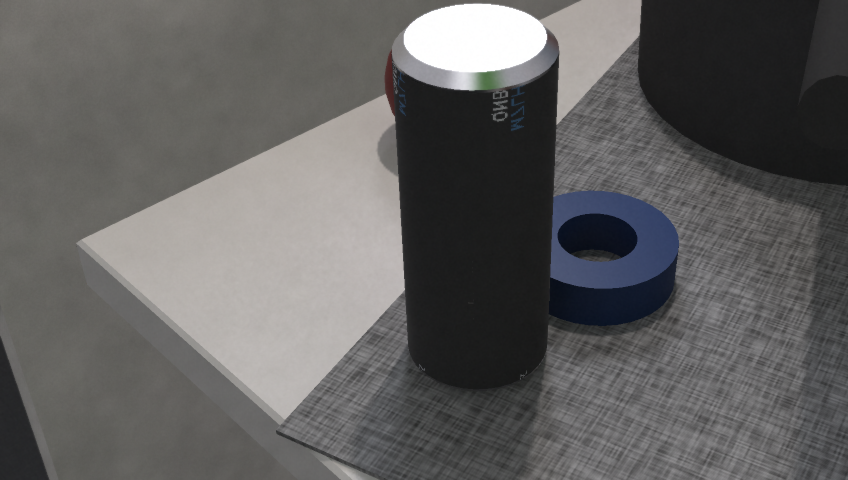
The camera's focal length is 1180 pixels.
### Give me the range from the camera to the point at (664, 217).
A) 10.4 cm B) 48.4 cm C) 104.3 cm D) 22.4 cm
B

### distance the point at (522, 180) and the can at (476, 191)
1.5 cm.

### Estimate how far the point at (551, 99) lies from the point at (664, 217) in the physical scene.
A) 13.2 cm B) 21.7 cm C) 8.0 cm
A

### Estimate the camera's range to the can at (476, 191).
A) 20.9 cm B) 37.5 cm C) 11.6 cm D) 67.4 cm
B

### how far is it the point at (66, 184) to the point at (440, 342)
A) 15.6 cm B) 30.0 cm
B

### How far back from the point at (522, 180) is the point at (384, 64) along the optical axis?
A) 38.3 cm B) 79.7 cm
A

